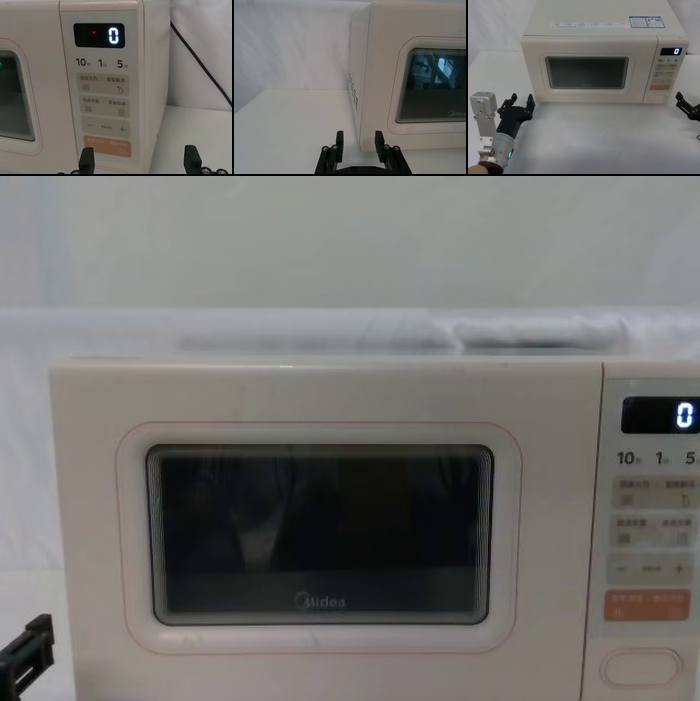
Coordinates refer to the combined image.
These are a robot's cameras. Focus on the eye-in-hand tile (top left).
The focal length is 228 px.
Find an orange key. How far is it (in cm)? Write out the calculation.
Location: (110, 147)
Edges: (84, 142), (131, 149)
Apparent size = √((131 - 84)² + (149 - 142)²) = 48 px
Physical size ≈ 5.8 cm
Depth = focal length × physical size / apparent size = 228 × 5.8 / 48 = 27.5 cm
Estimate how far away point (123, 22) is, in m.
0.212
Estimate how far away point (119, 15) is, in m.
0.210
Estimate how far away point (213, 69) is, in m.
0.498
